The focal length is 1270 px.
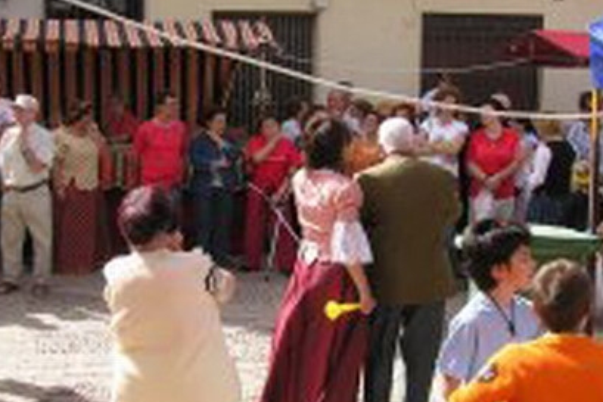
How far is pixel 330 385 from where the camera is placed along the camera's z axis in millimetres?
6170

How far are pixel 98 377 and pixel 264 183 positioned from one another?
442 cm

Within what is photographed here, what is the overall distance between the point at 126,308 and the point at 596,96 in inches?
174

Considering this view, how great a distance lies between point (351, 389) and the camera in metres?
6.14

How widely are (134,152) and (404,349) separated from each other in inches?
237

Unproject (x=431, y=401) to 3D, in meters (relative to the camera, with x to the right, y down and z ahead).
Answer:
(0.71, 1.09, 6.88)

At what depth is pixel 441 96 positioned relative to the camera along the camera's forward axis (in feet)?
37.8

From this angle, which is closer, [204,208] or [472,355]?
[472,355]

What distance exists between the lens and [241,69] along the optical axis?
1569cm

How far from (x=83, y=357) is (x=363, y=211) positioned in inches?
123

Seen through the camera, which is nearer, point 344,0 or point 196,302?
point 196,302

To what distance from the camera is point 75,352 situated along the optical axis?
8529 millimetres

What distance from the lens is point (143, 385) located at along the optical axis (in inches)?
175

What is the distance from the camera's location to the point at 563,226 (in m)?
12.0

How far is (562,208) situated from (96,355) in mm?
5385

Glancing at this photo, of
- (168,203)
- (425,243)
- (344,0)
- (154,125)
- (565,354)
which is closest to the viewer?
(565,354)

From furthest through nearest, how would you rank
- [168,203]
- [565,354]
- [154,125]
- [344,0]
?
[344,0]
[154,125]
[168,203]
[565,354]

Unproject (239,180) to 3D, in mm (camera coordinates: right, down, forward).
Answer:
(-587, -195, 12004)

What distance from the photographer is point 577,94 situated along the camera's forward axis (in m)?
18.4

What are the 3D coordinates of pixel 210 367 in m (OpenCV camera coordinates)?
(-0.33, 0.59, 4.49)

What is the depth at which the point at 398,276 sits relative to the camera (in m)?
6.00

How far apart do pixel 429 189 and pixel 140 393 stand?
2.06 metres

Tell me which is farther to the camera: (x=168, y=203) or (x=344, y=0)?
(x=344, y=0)
